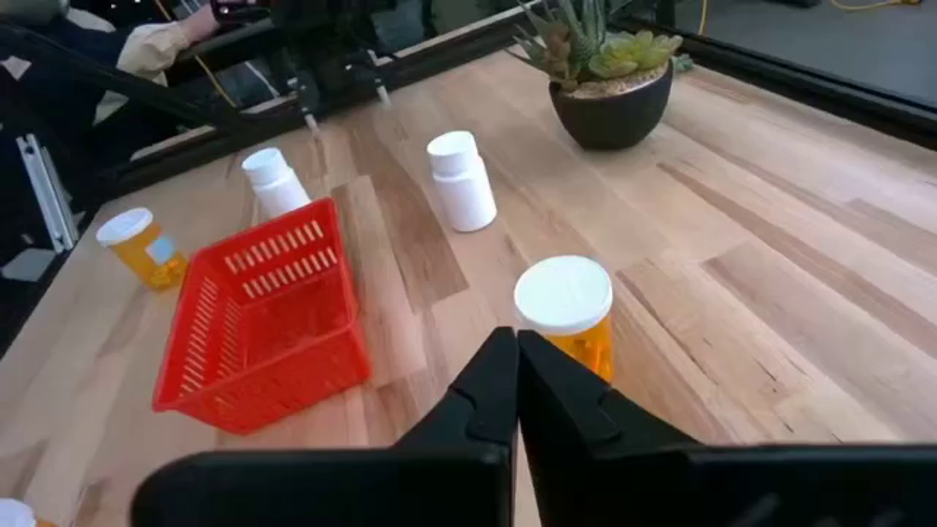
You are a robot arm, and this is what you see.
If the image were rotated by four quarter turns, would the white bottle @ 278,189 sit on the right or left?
Left
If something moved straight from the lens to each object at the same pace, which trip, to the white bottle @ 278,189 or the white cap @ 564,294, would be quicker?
The white cap
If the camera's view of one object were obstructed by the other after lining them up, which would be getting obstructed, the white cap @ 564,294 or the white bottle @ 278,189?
The white bottle
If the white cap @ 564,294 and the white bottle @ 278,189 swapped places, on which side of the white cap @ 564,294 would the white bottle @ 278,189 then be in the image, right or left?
Right
